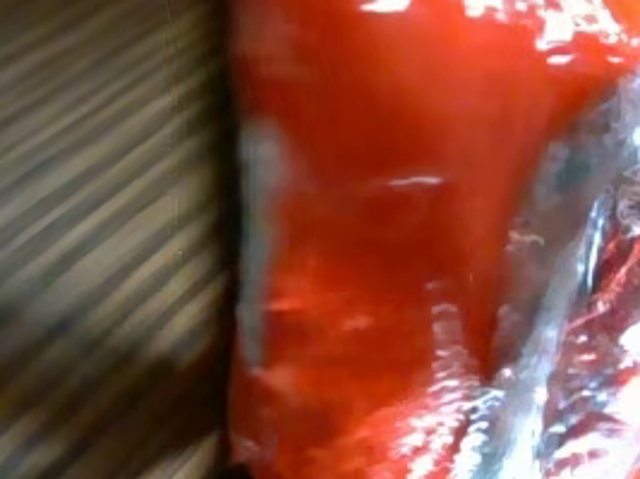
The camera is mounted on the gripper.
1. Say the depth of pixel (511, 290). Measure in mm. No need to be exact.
about 86 mm
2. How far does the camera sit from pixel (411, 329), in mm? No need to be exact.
about 85 mm
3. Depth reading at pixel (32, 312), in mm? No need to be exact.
about 72 mm
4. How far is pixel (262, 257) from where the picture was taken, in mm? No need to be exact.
about 85 mm
